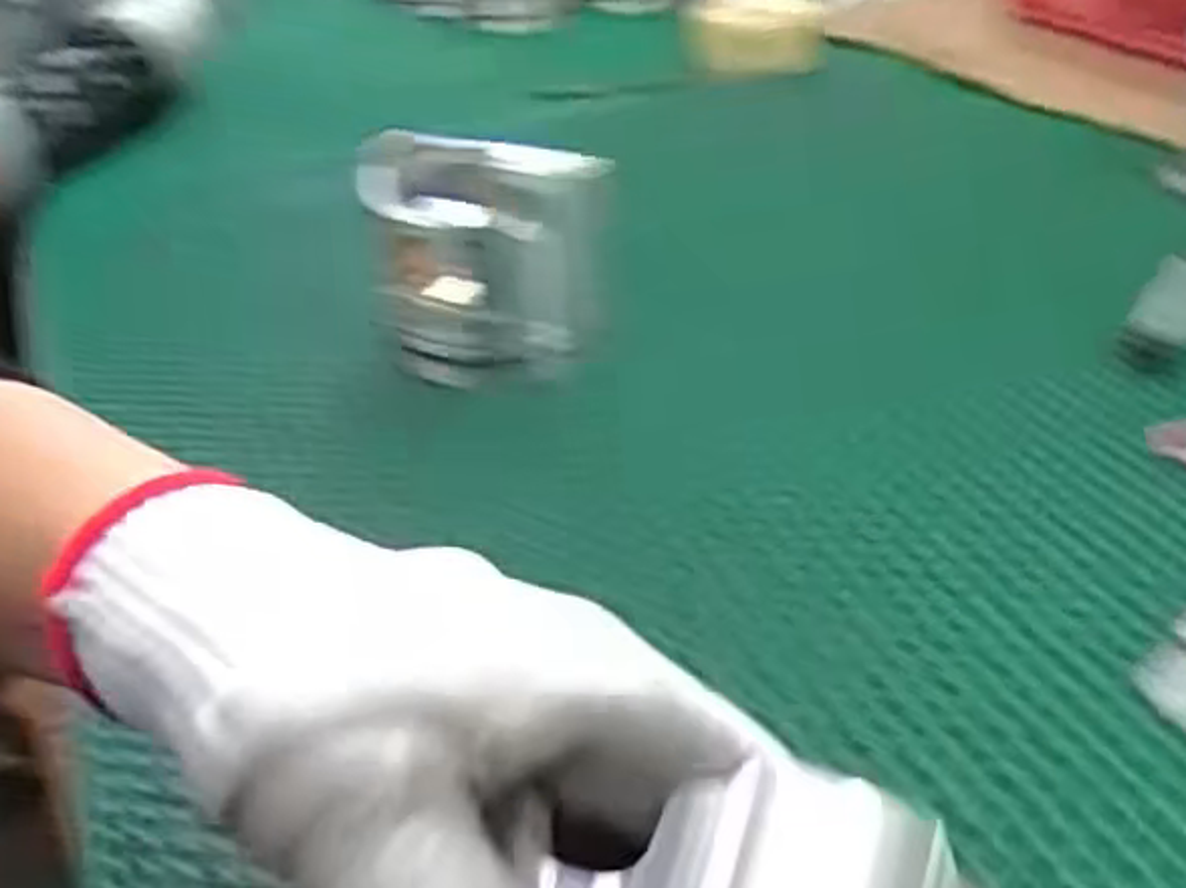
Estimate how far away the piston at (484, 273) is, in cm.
63.5
